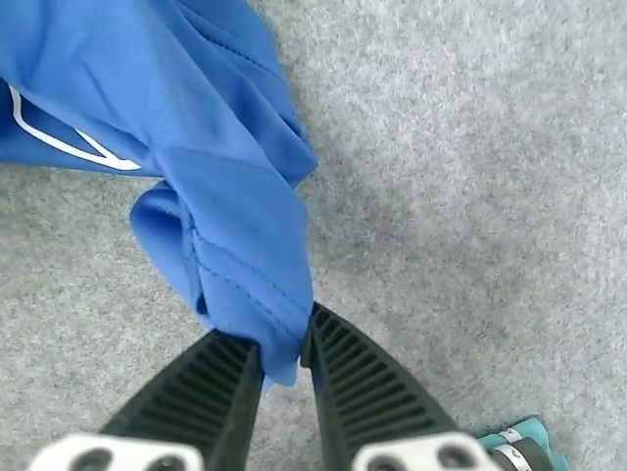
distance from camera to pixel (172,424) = 8.2cm
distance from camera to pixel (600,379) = 31.3cm
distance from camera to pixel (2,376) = 23.0cm
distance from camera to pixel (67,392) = 23.8cm
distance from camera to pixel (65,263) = 22.5cm
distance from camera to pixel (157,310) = 23.9cm
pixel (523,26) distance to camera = 25.0cm
